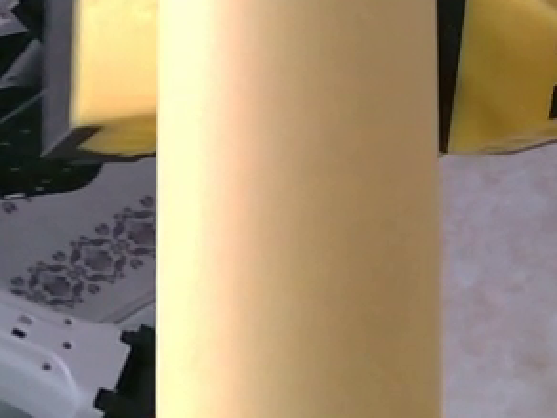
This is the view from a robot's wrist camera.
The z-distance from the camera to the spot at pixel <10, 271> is 81.1 centimetres.
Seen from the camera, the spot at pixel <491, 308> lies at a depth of 55.1 centimetres.
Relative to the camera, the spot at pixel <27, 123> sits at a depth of 30.0 centimetres.
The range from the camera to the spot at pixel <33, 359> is 45.3 centimetres.
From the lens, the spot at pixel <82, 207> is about 77.8 centimetres away.
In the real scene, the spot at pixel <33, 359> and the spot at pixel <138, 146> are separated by 32.7 centimetres, point to point.
